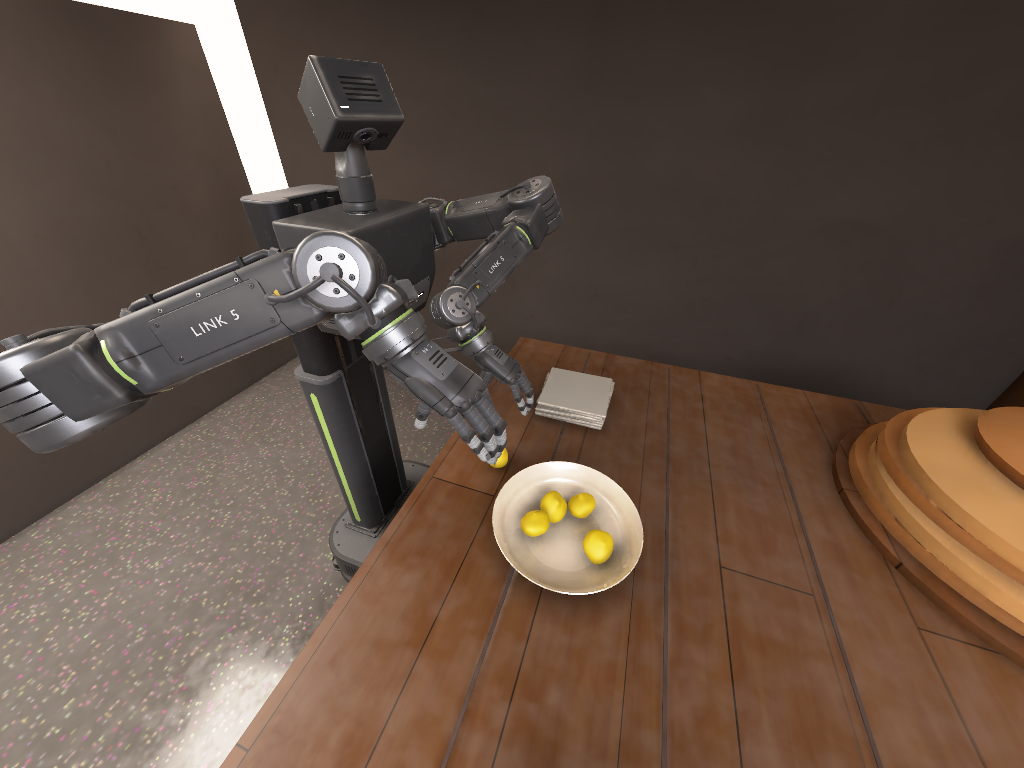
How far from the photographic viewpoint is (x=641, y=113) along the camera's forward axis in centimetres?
131.8

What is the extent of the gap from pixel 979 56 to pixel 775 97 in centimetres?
46.7

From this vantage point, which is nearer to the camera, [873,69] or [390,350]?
[390,350]

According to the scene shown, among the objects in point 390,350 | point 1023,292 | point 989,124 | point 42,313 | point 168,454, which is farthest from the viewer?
point 168,454

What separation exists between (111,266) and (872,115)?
2858mm

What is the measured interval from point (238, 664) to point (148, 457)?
4.123 feet

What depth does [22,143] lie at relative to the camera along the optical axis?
1.298m

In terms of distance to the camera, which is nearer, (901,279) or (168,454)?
(901,279)

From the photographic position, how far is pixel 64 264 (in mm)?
1454

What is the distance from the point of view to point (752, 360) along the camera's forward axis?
165.8cm

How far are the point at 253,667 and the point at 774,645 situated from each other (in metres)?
1.418

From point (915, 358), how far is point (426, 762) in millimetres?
2025

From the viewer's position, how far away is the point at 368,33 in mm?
1461

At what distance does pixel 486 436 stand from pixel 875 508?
81.9 cm

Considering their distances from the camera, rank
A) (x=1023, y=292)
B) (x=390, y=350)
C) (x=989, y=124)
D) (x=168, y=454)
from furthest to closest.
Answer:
(x=168, y=454) > (x=1023, y=292) > (x=989, y=124) > (x=390, y=350)

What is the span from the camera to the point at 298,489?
5.559 ft

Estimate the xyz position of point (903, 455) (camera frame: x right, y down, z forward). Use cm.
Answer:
(75.5, 13.8, 71.8)

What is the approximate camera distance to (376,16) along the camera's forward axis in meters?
1.422

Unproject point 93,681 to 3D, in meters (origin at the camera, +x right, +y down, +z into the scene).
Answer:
(-1.252, 0.890, 1.114)

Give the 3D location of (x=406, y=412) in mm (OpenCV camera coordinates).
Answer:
(-608, 164, 2147)

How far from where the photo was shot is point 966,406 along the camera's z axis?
1.480m

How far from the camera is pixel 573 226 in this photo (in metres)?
1.600

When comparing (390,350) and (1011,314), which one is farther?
(1011,314)
